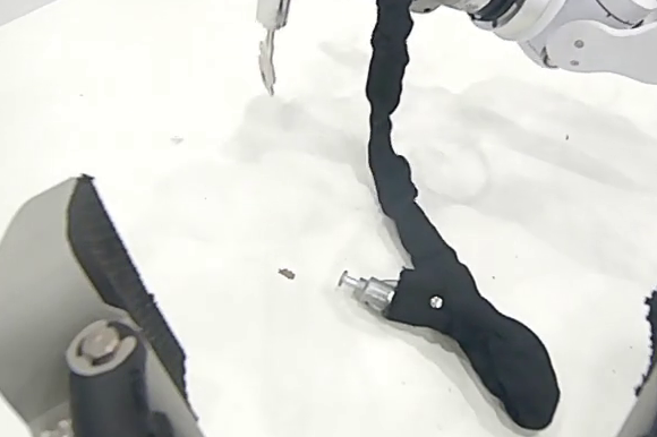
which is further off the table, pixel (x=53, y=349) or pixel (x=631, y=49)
pixel (x=53, y=349)
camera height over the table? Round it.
29 centimeters
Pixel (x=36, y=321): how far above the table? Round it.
21 centimeters
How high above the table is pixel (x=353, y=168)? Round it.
0 centimeters
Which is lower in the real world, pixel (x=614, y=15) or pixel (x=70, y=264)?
pixel (x=614, y=15)
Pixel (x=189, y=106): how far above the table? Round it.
0 centimeters
